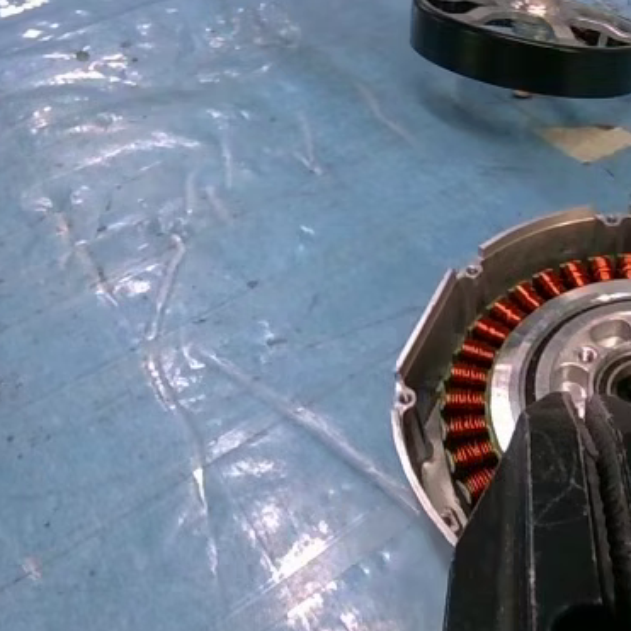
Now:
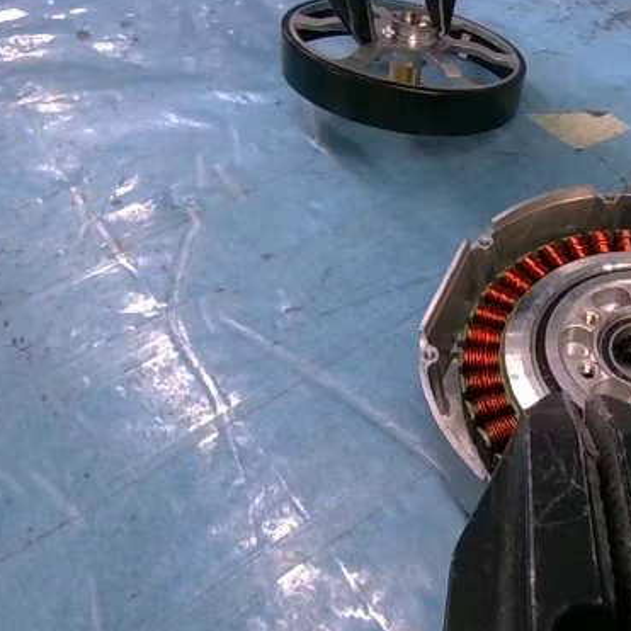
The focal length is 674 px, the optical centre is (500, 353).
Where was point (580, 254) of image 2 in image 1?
[579, 282]
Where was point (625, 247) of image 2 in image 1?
[627, 274]
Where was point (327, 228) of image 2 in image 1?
[316, 253]
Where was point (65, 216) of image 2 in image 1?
[49, 244]
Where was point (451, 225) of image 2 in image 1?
[446, 249]
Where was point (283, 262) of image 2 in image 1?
[268, 290]
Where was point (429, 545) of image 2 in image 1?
[409, 607]
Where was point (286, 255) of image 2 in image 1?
[272, 283]
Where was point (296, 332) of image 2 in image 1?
[279, 367]
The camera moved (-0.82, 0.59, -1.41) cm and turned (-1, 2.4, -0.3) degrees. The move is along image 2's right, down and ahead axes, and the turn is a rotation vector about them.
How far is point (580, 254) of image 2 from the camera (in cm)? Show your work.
Same point in image 1: (579, 282)
Lens distortion: small
Without the rotation = (579, 282) rotated by (1, -2.4, 0.3) degrees = (551, 271)
Shift in x = 551 - 580 = -29 px
Pixels from centre = 551 - 500 = 51 px
Depth = (focal length * move right - pixels from centre * move ahead) / shift = (674 * (-0.82) - 51 * (-1.41)) / (-29) = (-552.68 - (-71.91)) / (-29) = -480.77 / (-29) = 16.6 cm
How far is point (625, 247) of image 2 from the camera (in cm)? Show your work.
Same point in image 1: (627, 274)
Lens distortion: small
Without the rotation = (627, 274) rotated by (1, -2.4, 0.3) degrees = (599, 263)
Shift in x = 599 - 625 = -26 px
Pixels from centre = 599 - 500 = 99 px
Depth = (focal length * move right - pixels from centre * move ahead) / shift = (674 * (-0.82) - 99 * (-1.41)) / (-26) = (-552.68 - (-139.59)) / (-26) = -413.09 / (-26) = 15.9 cm
